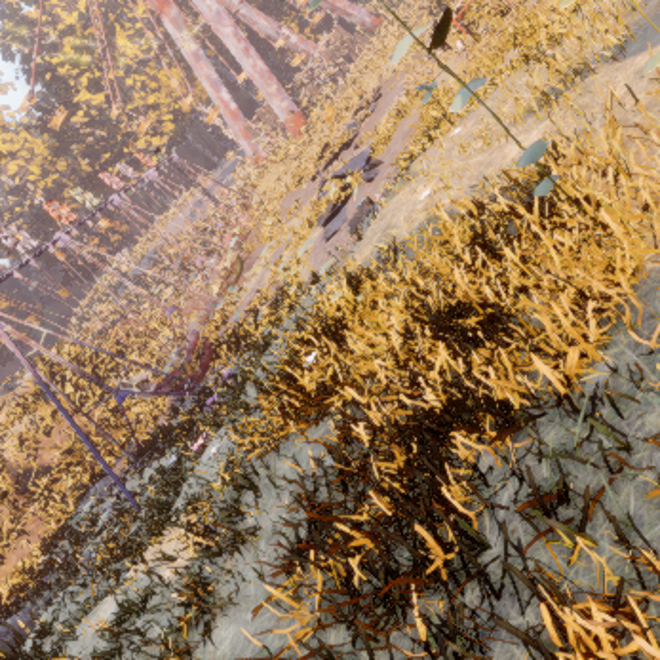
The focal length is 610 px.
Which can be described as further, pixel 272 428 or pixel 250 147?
pixel 250 147

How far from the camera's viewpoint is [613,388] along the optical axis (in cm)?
361

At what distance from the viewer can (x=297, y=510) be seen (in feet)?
20.0

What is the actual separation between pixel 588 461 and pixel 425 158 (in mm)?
8771

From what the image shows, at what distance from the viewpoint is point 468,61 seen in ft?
50.2

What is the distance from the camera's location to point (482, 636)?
3.55 meters

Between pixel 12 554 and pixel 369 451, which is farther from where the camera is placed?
pixel 12 554

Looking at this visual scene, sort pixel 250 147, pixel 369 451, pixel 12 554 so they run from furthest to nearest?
1. pixel 250 147
2. pixel 12 554
3. pixel 369 451

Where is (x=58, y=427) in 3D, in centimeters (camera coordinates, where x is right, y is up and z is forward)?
(-1027, -348, 2684)

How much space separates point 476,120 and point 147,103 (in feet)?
167

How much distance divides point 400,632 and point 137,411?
22.3 m

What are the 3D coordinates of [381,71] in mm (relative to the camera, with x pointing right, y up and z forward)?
(2956, 14739, 32828)

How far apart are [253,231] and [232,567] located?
98.9 feet

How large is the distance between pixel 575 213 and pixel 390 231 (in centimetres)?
419

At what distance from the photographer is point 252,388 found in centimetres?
1030

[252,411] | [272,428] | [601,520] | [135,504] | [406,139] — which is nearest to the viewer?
[601,520]

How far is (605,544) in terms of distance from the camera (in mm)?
3123

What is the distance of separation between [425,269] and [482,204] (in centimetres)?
116

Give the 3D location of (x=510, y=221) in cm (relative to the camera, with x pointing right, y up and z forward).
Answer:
(193, 116, 614)

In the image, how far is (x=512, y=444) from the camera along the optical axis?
3.84m

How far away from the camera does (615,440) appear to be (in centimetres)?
324

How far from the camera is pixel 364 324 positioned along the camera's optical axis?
7.33m

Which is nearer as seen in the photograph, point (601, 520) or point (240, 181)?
point (601, 520)
